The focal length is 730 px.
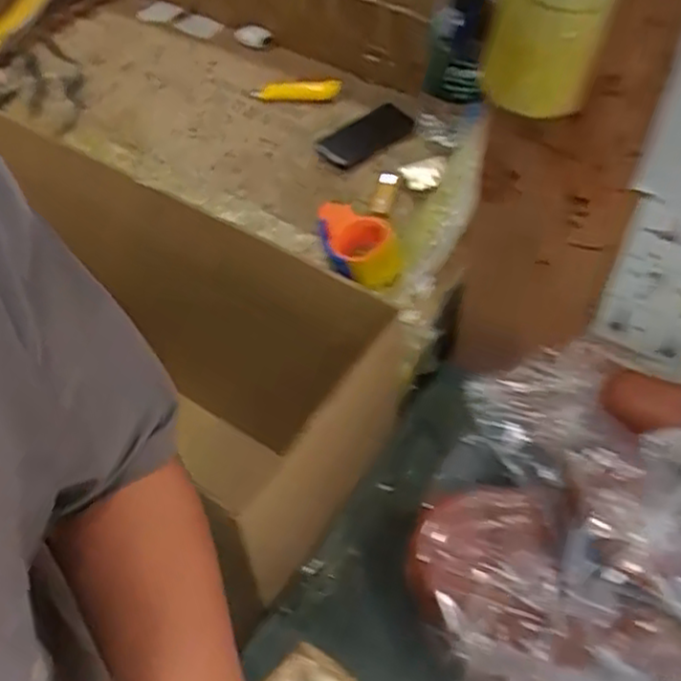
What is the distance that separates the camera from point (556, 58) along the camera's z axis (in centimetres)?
56.1

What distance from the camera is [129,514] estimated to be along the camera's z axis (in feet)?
1.332

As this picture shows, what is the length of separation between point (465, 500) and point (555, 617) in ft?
0.445

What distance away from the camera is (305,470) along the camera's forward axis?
86.5 centimetres

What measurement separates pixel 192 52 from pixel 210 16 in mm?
130

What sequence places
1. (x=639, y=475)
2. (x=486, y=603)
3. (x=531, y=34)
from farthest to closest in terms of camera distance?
(x=486, y=603) > (x=639, y=475) > (x=531, y=34)

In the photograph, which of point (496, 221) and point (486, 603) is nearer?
point (486, 603)

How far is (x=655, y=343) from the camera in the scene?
0.755 meters

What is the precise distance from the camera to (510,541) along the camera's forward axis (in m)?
0.702

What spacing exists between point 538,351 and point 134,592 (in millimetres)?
524

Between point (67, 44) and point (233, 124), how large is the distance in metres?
0.468

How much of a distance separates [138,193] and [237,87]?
0.422 metres

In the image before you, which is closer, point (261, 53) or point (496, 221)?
point (496, 221)

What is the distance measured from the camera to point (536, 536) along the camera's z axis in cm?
69.2

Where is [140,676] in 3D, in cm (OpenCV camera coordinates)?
(-10.5, 17.6, 38.1)

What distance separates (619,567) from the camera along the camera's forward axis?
0.588 meters

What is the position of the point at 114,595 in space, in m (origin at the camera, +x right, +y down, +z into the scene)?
(-0.122, 0.137, 0.391)

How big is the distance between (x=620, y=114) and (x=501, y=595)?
44.6 cm

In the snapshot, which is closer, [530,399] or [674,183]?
[674,183]

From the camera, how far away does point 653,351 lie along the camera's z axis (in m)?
0.760

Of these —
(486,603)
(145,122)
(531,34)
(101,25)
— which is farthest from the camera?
(101,25)

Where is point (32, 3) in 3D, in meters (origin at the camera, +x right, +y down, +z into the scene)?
(-0.570, -0.623, 1.342)

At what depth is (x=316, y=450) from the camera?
2.838 ft
